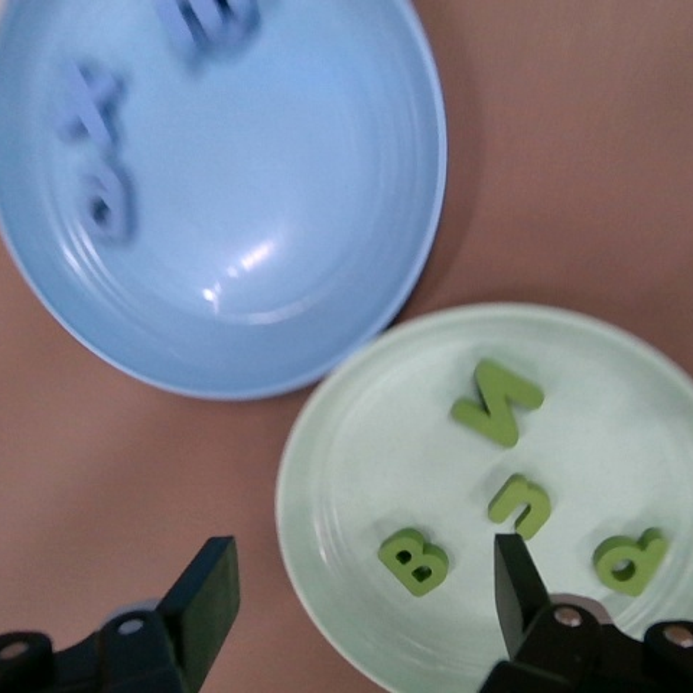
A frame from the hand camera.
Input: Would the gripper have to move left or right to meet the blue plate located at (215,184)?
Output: left
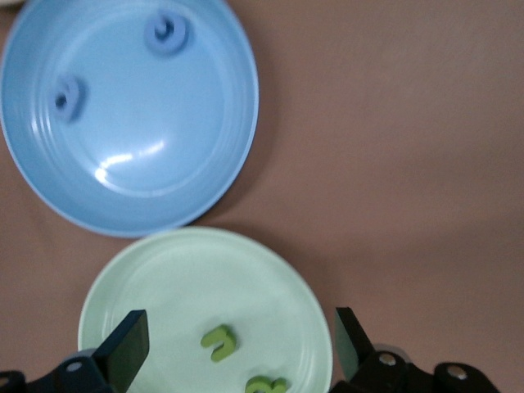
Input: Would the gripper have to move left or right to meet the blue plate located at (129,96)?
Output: left
